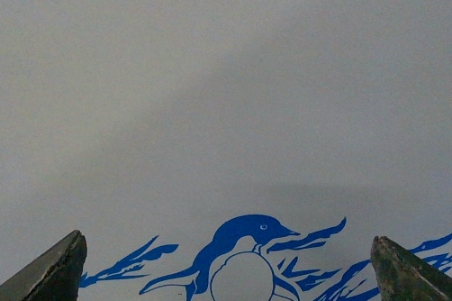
For alignment with the blue penguin graphic at column 233, row 278, would you move the gripper left or right? -> Right.
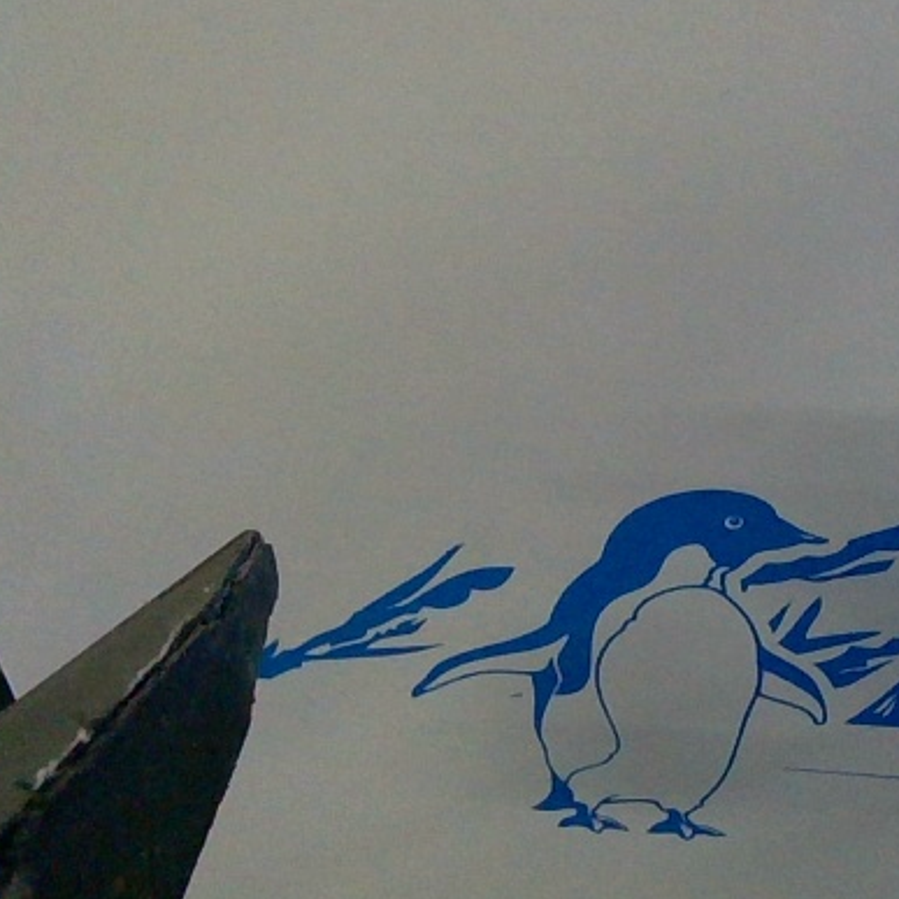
For alignment with the blue penguin at column 667, row 653, would you move the gripper left or right? -> Right.
